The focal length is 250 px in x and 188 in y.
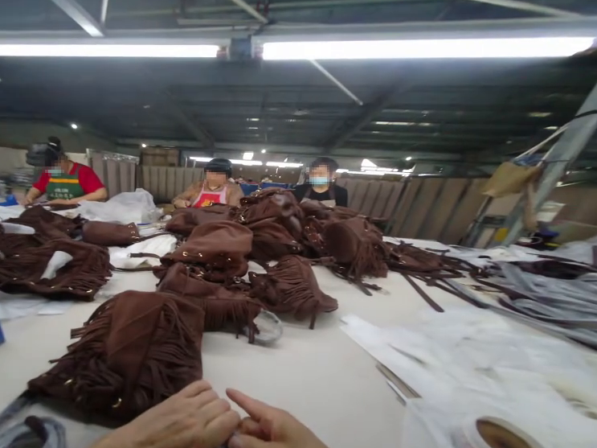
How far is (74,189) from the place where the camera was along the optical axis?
154.4cm

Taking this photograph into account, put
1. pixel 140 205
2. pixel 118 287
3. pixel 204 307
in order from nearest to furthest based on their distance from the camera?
pixel 204 307 → pixel 118 287 → pixel 140 205

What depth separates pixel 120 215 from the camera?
1229 millimetres

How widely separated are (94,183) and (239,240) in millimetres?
1754

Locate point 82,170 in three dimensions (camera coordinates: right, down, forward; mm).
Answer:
(-1604, -568, 1579)

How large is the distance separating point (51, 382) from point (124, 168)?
10.387ft

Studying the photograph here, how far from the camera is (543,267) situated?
1.288 meters

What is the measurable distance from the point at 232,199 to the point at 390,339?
1.570m

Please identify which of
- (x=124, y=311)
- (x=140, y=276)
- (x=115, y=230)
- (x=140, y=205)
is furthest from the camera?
(x=140, y=205)

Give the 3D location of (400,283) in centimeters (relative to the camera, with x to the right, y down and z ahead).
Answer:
(33.1, 28.0, 101.9)

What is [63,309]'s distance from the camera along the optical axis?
0.416 meters

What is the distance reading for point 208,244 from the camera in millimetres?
645

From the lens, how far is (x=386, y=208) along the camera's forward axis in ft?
26.600

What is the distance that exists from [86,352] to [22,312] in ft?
0.843

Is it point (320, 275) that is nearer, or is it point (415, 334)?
point (415, 334)

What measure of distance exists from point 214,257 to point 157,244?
0.403 m

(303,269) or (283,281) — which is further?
(303,269)

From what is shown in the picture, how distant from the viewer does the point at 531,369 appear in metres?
0.591

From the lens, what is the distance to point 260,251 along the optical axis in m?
0.958

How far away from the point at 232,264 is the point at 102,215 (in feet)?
3.343

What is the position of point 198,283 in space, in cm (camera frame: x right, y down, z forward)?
(-20.7, 17.1, 49.8)

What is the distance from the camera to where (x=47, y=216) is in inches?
31.29

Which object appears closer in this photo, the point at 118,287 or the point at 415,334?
the point at 118,287
